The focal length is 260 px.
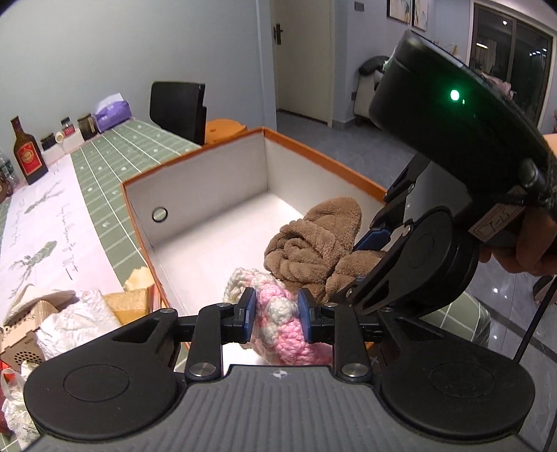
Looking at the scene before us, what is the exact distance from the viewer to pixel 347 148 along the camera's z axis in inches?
80.87

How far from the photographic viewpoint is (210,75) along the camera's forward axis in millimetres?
1119

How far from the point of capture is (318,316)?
0.349 ft

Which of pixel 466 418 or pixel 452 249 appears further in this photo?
pixel 452 249

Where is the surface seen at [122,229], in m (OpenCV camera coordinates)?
(-0.269, -0.005, 0.385)

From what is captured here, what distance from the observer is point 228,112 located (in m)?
1.321

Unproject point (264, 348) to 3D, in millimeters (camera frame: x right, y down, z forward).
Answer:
(-8, 61, 126)

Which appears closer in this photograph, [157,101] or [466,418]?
[466,418]

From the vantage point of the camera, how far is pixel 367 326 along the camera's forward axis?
9.0 centimetres

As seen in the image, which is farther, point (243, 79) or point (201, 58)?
point (243, 79)

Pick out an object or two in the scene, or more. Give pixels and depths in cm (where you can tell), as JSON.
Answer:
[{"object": "bottle", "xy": [27, 156]}, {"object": "black chair", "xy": [177, 111], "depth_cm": 69.3}, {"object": "green checked tablecloth", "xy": [114, 156], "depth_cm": 61.1}]

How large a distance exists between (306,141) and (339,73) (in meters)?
0.727

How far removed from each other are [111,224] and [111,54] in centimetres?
88.4

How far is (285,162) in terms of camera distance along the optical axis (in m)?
0.338

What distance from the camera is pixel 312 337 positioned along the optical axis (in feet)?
0.332

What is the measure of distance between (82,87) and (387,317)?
1214mm

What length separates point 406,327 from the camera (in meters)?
0.085

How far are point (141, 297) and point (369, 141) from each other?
230.1 centimetres
